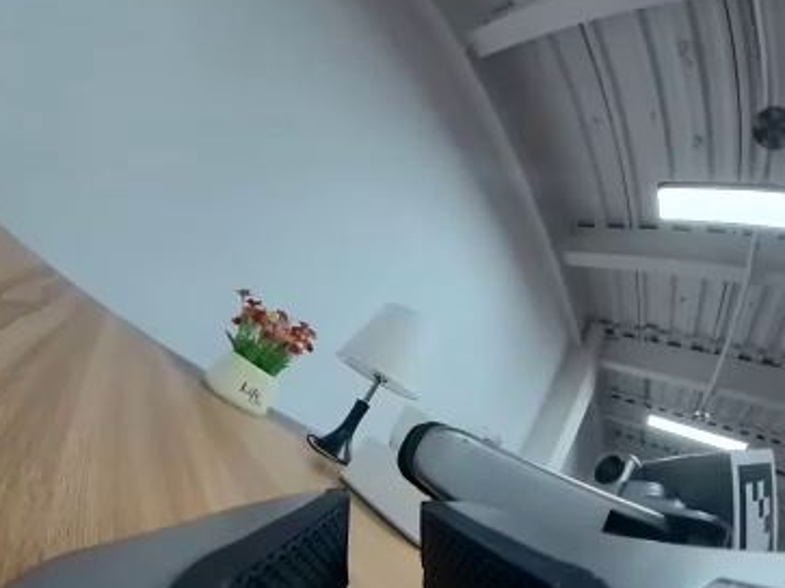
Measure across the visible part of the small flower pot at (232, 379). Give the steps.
True size ≈ 12.3 cm
Opposite edges: (212, 366), (272, 401)
Size in the image = √((272 - 212)² + (401 - 366)²) = 69 px
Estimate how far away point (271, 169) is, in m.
1.056
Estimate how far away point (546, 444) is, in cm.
260.9
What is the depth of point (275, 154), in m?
1.052
